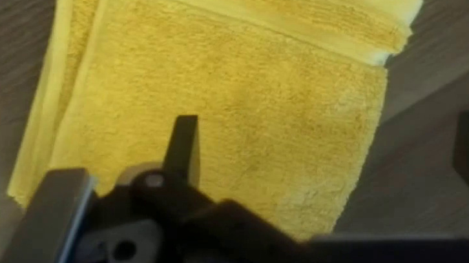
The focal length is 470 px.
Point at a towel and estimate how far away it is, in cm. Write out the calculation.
Position in the image: (221, 26)
Edge pixels: (52, 30), (371, 139)
Size in pixels = √((371 − 52)² + (139 − 30)²) = 337 px
Real size ≈ 16.5 cm
Depth = focal length × real size / size in pixels = 470 × 16.5 / 337 = 23.0 cm
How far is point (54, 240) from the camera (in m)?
0.09
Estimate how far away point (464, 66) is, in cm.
27.5
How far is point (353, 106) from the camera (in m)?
0.24
